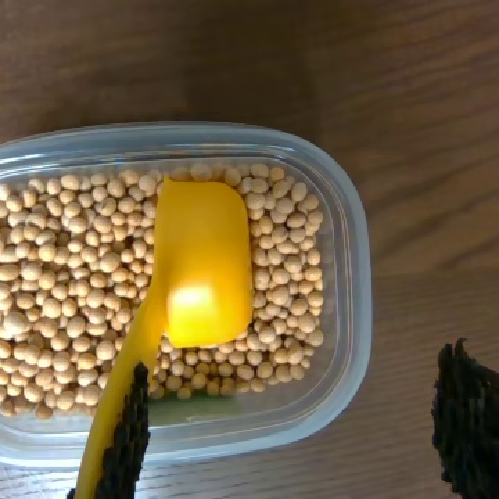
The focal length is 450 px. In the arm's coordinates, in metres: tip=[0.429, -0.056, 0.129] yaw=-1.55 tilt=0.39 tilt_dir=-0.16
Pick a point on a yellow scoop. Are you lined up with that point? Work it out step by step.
Yellow scoop: at (197, 302)
Spot straight below the gripper: (185, 338)
Gap right in the image ≈ 0.004 m
Gap up in the image ≈ 0.013 m
Image right, in the arm's axes = (cos(yaw), sin(yaw)) = (cos(-1.55), sin(-1.55)) = (0.021, -1.000)
Image up, in the arm's axes = (-sin(yaw), cos(yaw)) = (1.000, 0.021)
Move = gap right × image right + gap up × image up = 0.004 × (0.021, -1.000) + 0.013 × (1.000, 0.021) = (0.013, -0.004) m
Goal = tip + move = (0.429, -0.056) + (0.013, -0.004) = (0.442, -0.060) m
Length of the move = √(0.013² + (-0.004)²) = 0.014 m
Lined up (within 0.02 m)? 0.014 < 0.02, so yes
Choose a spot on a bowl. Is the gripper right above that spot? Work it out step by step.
Bowl: at (204, 427)
Spot straight below the gripper: (185, 338)
Gap right in the image ≈ 0.008 m
Gap up in the image ≈ -0.037 m
Image right, in the arm's axes = (cos(yaw), sin(yaw)) = (cos(-1.55), sin(-1.55)) = (0.021, -1.000)
Image up, in the arm's axes = (-sin(yaw), cos(yaw)) = (1.000, 0.021)
Move = gap right × image right + gap up × image up = 0.008 × (0.021, -1.000) + (-0.037) × (1.000, 0.021) = (-0.037, -0.009) m
Goal = tip + move = (0.429, -0.056) + (-0.037, -0.009) = (0.392, -0.065) m
Length of the move = √((-0.037)² + (-0.009)²) = 0.038 m
Lined up (within 0.02 m)? 0.038 ≥ 0.02, so no
